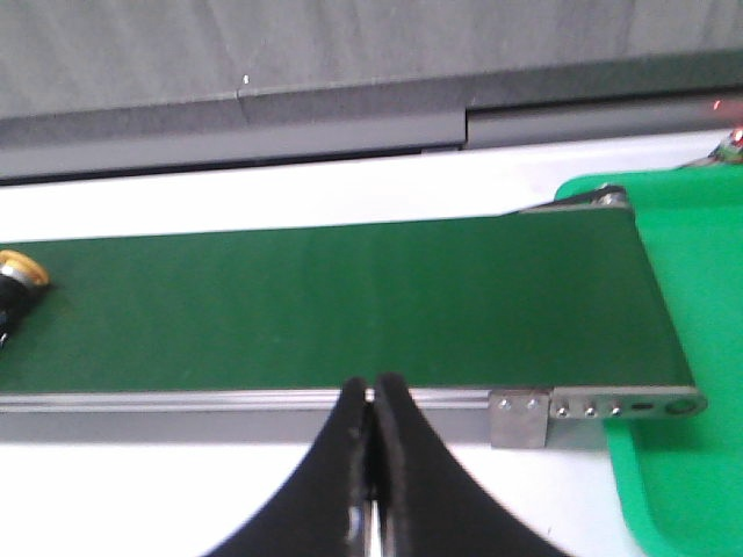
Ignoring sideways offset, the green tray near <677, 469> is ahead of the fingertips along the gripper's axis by 18 cm.
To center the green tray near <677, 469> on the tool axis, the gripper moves 18 cm to the right and 17 cm down.
